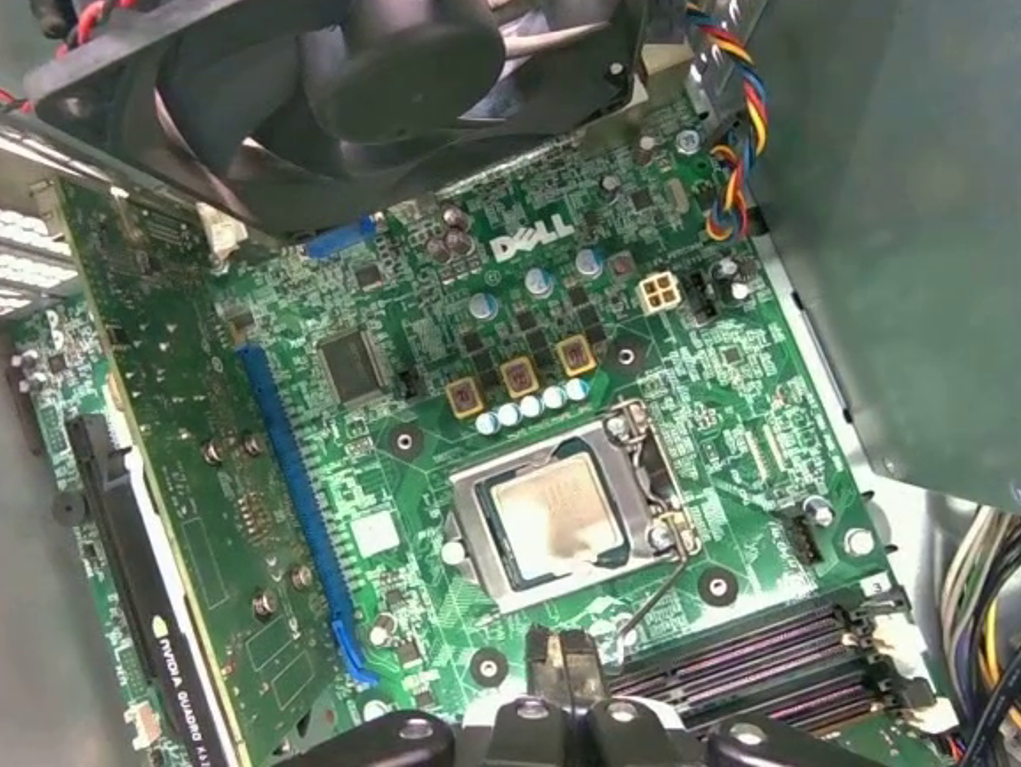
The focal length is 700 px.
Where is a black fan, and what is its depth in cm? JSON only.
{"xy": [338, 69], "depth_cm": 11.4}
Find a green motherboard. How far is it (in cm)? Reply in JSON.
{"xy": [518, 409], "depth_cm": 21.6}
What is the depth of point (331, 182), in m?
0.164
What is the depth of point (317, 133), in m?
0.144
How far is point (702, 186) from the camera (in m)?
0.220
